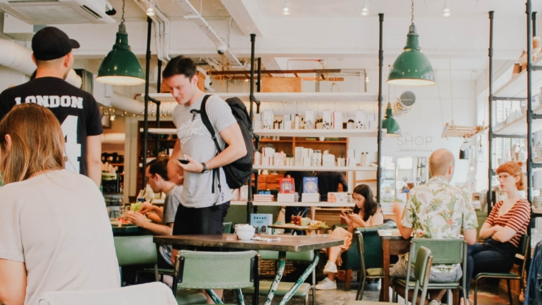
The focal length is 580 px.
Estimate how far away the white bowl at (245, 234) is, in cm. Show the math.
Opposite edges: (235, 233), (254, 233)
Physical span ≈ 10.5 cm
Apparent span = 254 − 235 = 19 px
Distance from the camera = focal length × physical span ÷ apparent span = 580 × 10.5 ÷ 19 = 320.5 cm
